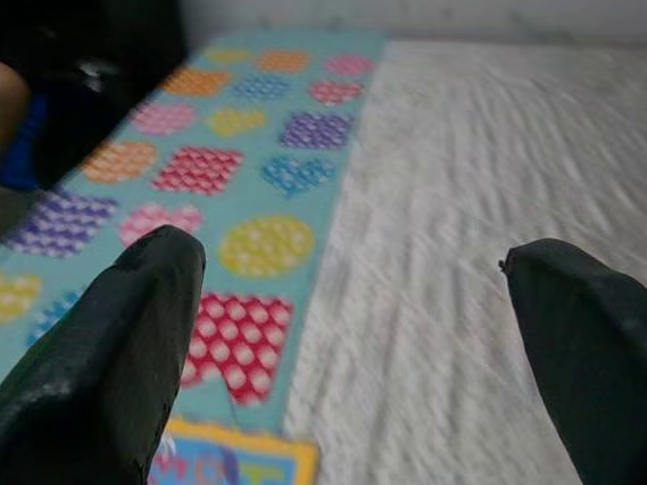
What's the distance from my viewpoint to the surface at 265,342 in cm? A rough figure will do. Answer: 53 cm
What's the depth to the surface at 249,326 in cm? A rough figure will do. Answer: 54 cm
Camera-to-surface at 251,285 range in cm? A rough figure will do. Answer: 59 cm
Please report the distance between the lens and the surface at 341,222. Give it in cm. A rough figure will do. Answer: 69 cm
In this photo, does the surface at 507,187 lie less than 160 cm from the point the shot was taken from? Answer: yes
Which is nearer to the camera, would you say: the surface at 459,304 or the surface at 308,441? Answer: the surface at 308,441
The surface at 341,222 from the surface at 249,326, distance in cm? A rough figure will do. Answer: 22 cm
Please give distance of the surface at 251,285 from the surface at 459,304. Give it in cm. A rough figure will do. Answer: 26 cm
